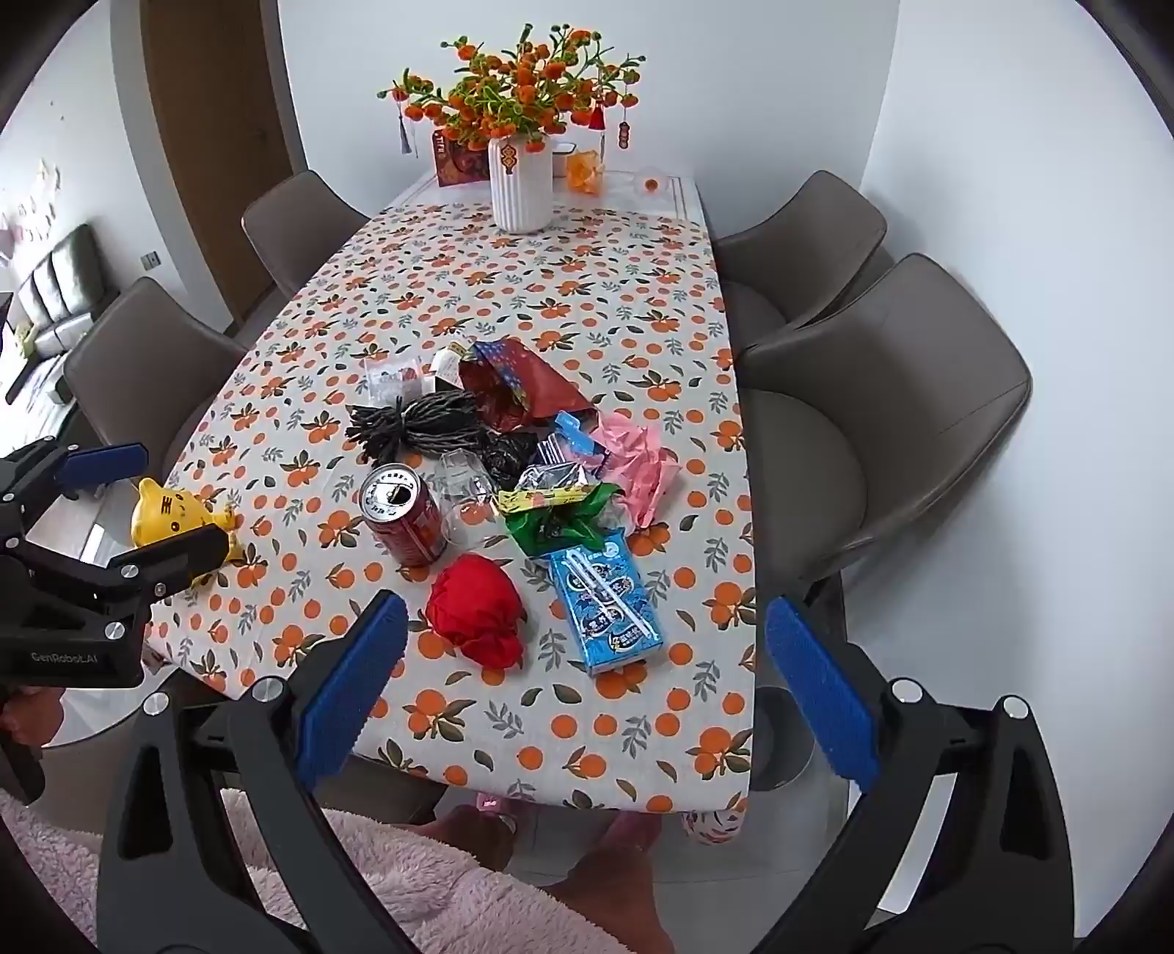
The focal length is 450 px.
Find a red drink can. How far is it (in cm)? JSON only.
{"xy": [404, 514], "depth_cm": 34.4}
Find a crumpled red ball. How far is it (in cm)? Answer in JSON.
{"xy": [478, 610], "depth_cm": 32.9}
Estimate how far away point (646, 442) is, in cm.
45.4
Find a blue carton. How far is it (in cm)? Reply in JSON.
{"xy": [610, 602], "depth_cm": 35.6}
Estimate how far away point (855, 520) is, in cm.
77.6
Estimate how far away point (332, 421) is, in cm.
51.8
